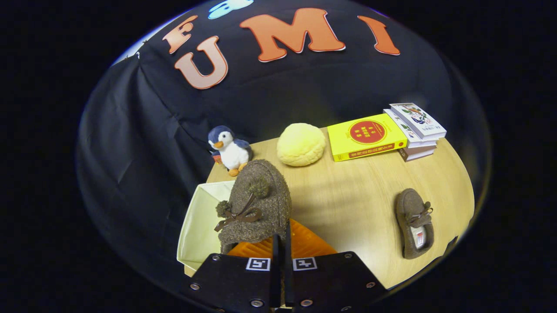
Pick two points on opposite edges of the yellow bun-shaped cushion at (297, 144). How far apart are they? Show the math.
Physical size ~ 15.7 cm
Edge pixels: (276, 144), (324, 144)
Size in pixels = 324 - 276 = 48 px
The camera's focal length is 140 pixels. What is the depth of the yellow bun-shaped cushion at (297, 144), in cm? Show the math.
Depth = focal length * physical size / size in pixels = 140 * 15.7 / 48 = 45.8 cm
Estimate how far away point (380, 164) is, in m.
0.392
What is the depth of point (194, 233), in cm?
26.7
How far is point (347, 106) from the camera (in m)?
0.572
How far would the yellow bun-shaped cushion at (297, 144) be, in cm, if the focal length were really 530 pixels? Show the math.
Depth = focal length * physical size / size in pixels = 530 * 15.7 / 48 = 173.4 cm
